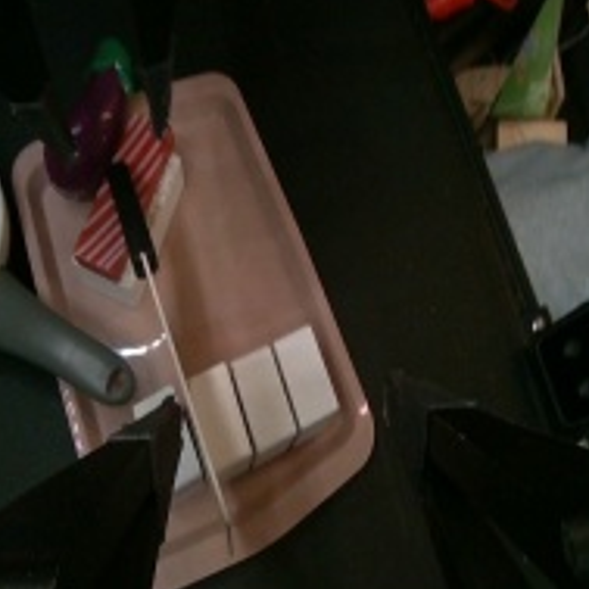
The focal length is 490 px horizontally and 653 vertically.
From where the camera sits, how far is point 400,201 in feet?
1.085

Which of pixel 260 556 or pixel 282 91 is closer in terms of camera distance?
pixel 260 556

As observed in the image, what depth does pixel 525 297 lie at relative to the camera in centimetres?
32.1

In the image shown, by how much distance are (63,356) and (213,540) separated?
10.3 centimetres

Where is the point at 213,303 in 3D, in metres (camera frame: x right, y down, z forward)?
(-0.049, 0.004, 0.291)

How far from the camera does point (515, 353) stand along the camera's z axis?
1.011 feet

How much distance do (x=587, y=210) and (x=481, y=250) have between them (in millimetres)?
296

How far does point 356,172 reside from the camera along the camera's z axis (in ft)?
1.091

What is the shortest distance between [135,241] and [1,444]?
4.43 inches

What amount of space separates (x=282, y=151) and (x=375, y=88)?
3.13 inches

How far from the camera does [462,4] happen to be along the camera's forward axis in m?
0.646

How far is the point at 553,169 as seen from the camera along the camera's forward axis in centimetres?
58.7

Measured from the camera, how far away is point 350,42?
1.195ft

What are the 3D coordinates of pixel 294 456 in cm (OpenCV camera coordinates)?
(0.0, 6.8, 26.9)

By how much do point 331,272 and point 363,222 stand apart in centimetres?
3.5

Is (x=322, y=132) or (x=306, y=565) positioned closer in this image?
(x=306, y=565)

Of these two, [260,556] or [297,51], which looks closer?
[260,556]

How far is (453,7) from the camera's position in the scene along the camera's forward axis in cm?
63.7

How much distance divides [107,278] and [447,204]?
0.219m

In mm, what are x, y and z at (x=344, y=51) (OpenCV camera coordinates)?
(36, -131, 361)

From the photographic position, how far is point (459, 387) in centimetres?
29.7
